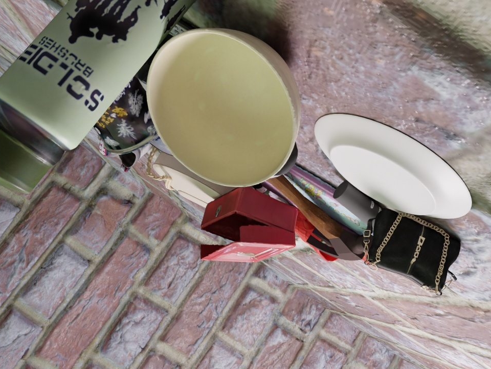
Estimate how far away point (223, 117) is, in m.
0.414
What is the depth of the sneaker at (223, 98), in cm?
57.4
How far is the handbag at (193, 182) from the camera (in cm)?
95.2
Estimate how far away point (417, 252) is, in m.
0.559
